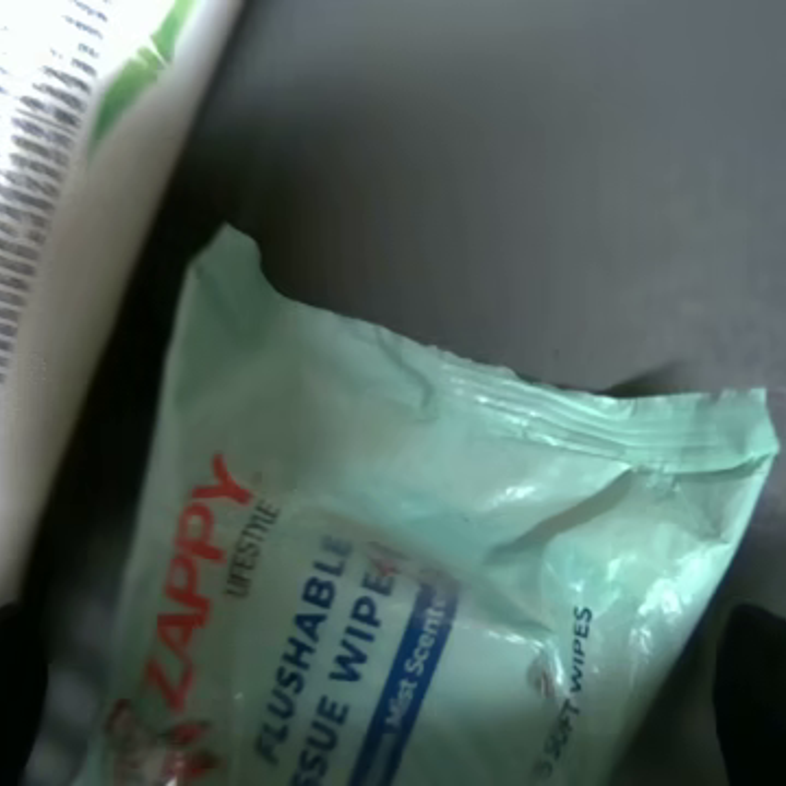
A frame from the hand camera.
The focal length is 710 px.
how should u move the fingers to reach the teal packet at (437, 538) (side, height, depth)
Give it in cm.
Right 1.0 centimeters / up 1.6 centimeters / forward 0.2 centimeters.
